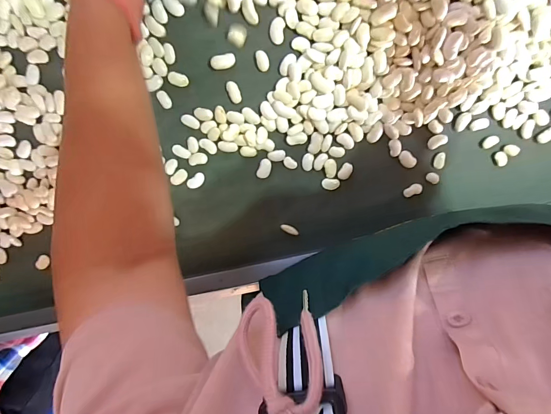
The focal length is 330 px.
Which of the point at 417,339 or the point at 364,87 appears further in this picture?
the point at 364,87

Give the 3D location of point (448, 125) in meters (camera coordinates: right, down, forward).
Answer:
(0.190, -0.090, 0.366)

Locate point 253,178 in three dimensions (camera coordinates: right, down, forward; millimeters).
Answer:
(-26, -33, 387)

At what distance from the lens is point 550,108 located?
1.177 ft

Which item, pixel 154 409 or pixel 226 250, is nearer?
pixel 154 409

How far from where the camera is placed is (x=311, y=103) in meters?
0.347

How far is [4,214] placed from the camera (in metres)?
0.400

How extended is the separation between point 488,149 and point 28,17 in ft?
1.638

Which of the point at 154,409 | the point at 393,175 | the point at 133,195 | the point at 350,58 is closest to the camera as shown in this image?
the point at 154,409

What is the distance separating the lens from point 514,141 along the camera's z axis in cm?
36.9

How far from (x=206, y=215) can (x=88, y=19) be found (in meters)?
0.225

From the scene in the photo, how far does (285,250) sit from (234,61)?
0.727ft

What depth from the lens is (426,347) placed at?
180 mm

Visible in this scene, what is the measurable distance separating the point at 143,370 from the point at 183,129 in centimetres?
25.8

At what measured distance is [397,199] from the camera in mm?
394

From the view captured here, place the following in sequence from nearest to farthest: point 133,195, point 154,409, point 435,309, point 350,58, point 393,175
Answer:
point 154,409, point 435,309, point 133,195, point 350,58, point 393,175

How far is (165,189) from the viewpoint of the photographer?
10.90 inches

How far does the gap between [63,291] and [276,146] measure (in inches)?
9.44

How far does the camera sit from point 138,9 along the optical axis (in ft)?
0.804

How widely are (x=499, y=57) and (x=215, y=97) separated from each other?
28.8 cm

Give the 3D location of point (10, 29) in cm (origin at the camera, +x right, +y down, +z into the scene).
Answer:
(-26.4, -17.6, 33.1)

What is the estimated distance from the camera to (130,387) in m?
0.171

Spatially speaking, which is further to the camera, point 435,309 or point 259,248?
point 259,248
